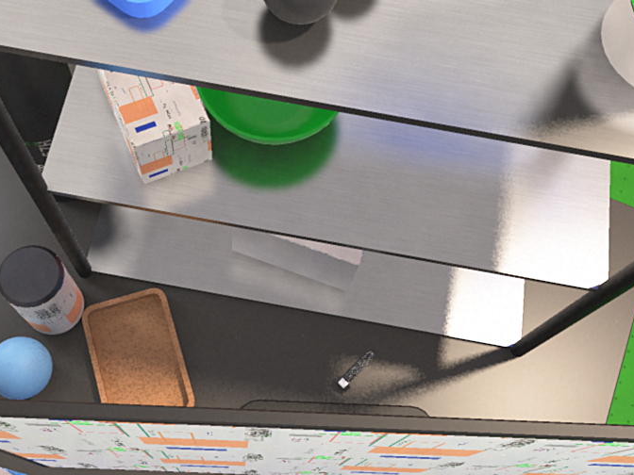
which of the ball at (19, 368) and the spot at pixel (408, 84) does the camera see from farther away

the ball at (19, 368)

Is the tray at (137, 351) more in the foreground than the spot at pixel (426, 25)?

no

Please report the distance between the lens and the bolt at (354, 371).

34.7 in

